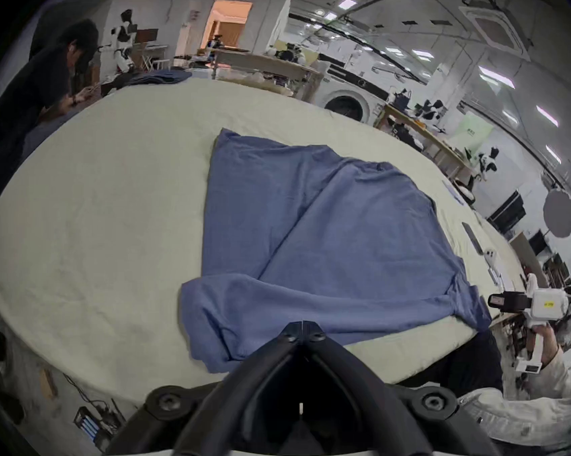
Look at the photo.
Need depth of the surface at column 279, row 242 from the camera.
About 259 millimetres.
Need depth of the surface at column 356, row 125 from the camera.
About 882 millimetres.
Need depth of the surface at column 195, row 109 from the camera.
About 443 millimetres.
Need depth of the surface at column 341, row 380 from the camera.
About 59 millimetres.
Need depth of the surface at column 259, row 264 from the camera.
About 228 millimetres.
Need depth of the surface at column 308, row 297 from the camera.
About 218 millimetres.
